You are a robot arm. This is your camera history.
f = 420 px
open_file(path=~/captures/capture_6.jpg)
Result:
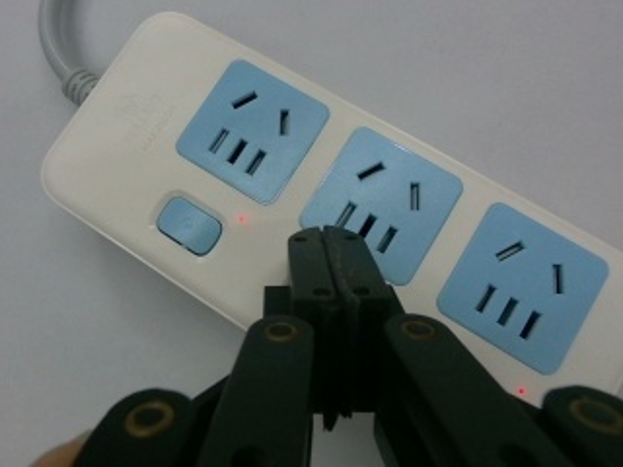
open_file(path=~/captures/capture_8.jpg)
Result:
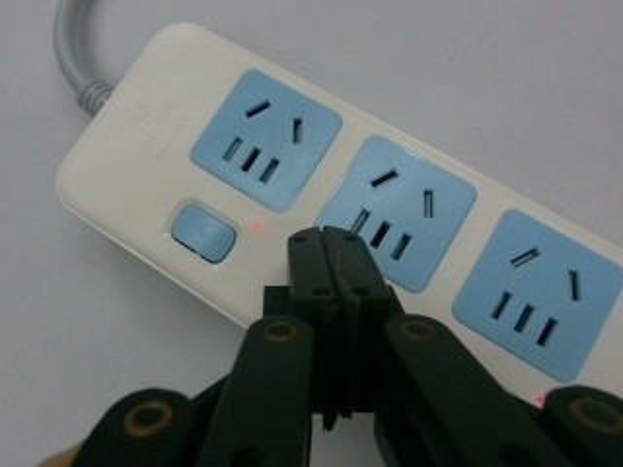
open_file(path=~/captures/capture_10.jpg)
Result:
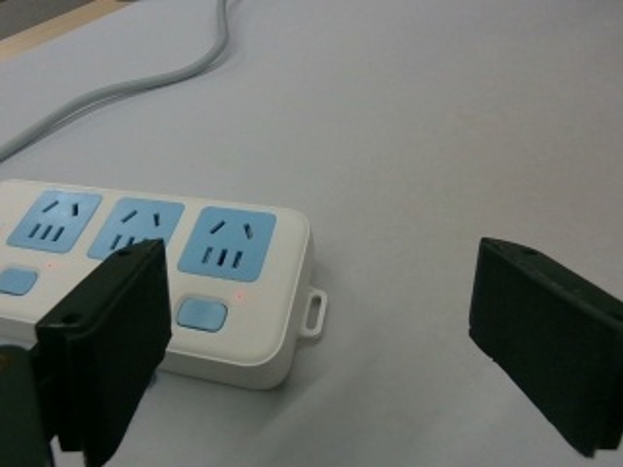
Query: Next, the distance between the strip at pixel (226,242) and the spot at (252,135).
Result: 110 mm
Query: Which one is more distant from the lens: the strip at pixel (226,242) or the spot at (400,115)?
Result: The spot at (400,115)
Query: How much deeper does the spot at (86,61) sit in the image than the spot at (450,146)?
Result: 86 mm
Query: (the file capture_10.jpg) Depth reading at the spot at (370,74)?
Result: 296 mm
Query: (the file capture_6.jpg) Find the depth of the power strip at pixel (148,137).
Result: 121 mm
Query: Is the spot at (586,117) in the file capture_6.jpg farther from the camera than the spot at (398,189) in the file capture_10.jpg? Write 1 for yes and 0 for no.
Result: 0
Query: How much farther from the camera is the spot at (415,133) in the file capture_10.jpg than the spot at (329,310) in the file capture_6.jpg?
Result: 182 mm
